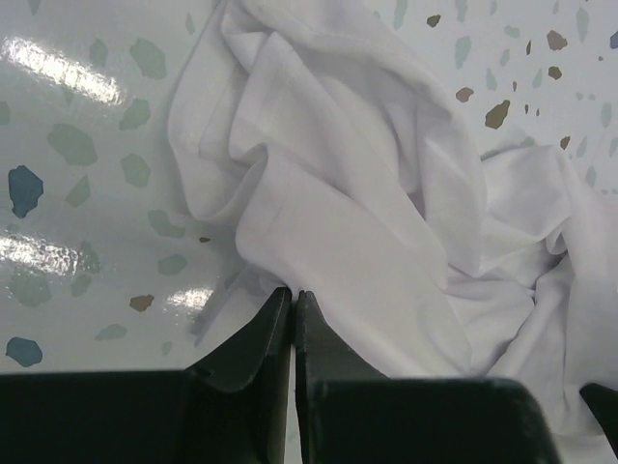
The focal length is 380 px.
Prompt: Verify: the spot at <196, 348> has smaller depth from the camera than the spot at <167, 102>.
Response: no

Prompt: Measure the spot at <265, 275> to the spot at <234, 149>, straight line. Report lengths in mm.
Response: I get 67 mm.

Prompt: How far apart, point to point, are the spot at <196, 348> and the spot at <390, 17> in mm?
Response: Best guess: 210 mm.

Prompt: Give me the range from the camera to the spot at <390, 17>. Report lengths in mm.
Response: That's 208 mm.

Prompt: If I'm looking through this camera, how far away is the spot at <265, 275> in mm?
Response: About 201 mm from the camera.

Prompt: Not the pixel distance, the real one: how far is the spot at <167, 102> from the spot at <558, 307> in mm?
Response: 320 mm or so.

Prompt: For the spot at <98, 366> and the spot at <558, 307>, which is farther from the camera?
Response: The spot at <558, 307>.

Prompt: Can you tell if the spot at <234, 149> is more than 100 mm away from the camera?
Response: yes

